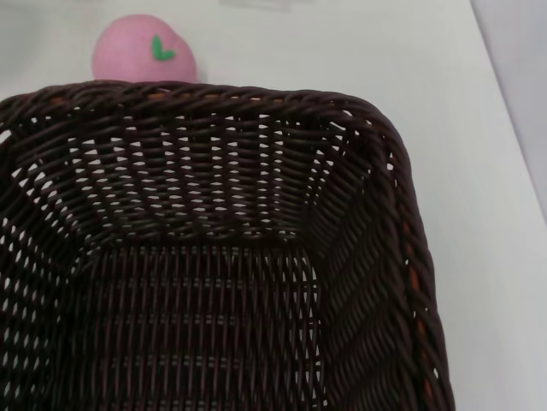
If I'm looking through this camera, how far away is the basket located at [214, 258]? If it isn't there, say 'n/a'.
34.6 centimeters
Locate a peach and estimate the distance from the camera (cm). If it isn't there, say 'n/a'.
[144, 50], 35.1 centimeters
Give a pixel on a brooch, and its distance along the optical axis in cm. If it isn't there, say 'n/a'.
n/a
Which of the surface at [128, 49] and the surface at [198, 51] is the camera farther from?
the surface at [198, 51]
